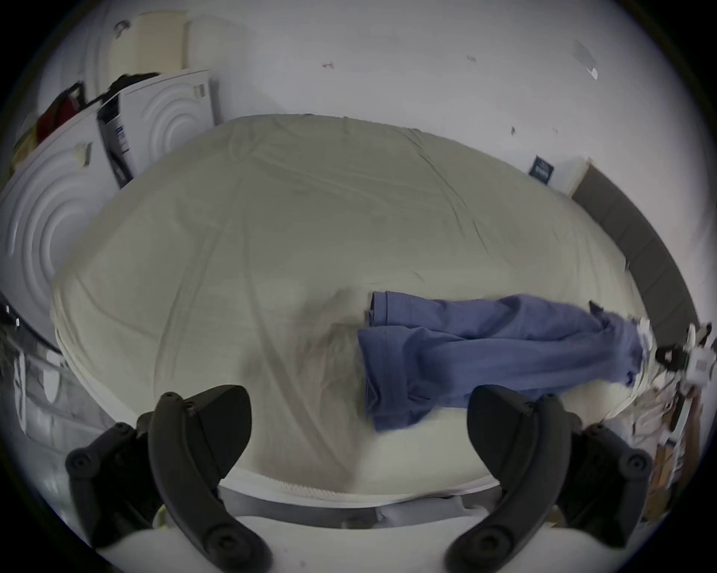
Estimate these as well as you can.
Q1. Need the closer of the spot at [321, 135] and the spot at [404, 228] to the camera.
(a) the spot at [404, 228] (b) the spot at [321, 135]
A1. (a)

Q2. Seen from the camera, which is farther off, the spot at [537, 207] or the spot at [202, 355]?
(a) the spot at [537, 207] (b) the spot at [202, 355]
A2. (a)

Q3. Say the depth of the spot at [449, 441].
(a) 8.7cm (b) 25.5cm (c) 43.7cm (d) 14.8cm
A3. (d)

Q4. Say how far the spot at [321, 135] is from the spot at [382, 464].
(a) 77.0cm (b) 18.9cm (c) 38.2cm (d) 9.4cm
A4. (a)

